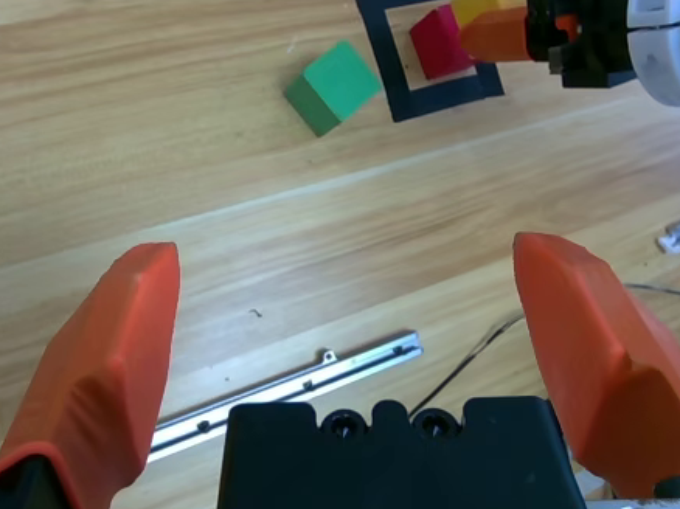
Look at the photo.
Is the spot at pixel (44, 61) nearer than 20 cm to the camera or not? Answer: no
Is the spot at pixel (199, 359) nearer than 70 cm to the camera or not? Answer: yes
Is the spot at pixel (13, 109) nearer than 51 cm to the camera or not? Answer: yes
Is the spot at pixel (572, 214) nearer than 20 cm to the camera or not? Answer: no
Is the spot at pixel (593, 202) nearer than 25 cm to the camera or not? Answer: no
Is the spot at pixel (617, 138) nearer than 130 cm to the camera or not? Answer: yes
